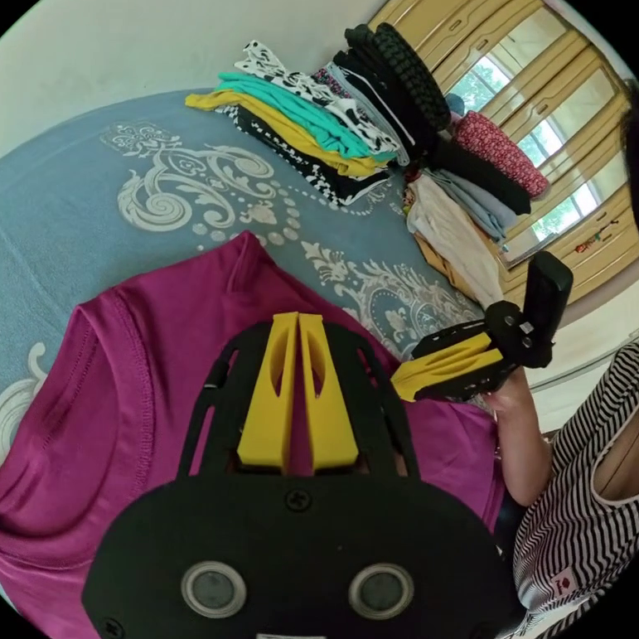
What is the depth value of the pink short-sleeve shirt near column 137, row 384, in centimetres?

Roughly 12 cm.

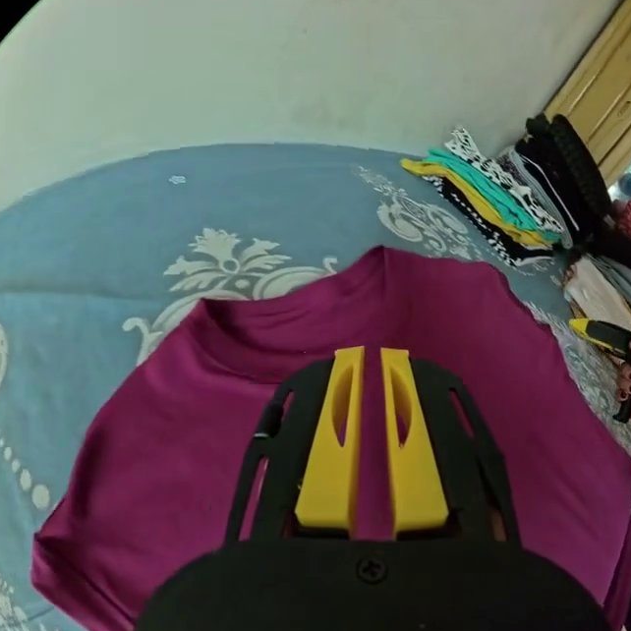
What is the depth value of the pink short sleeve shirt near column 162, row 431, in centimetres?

Roughly 16 cm.

